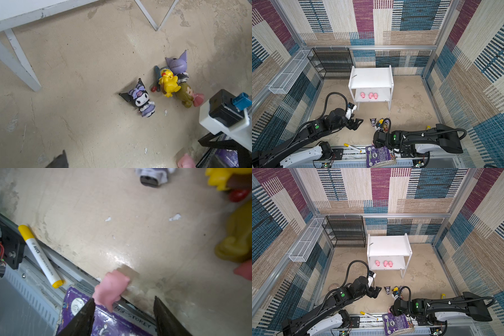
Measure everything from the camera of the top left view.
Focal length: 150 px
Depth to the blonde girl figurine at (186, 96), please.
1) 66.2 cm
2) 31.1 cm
2
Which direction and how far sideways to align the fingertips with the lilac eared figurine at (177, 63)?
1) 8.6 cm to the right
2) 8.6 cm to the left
1
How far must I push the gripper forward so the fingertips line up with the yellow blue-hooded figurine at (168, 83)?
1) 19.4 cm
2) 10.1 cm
1
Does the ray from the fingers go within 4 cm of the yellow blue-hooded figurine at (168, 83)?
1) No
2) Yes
1
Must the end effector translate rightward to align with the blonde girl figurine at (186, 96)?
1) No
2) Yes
2
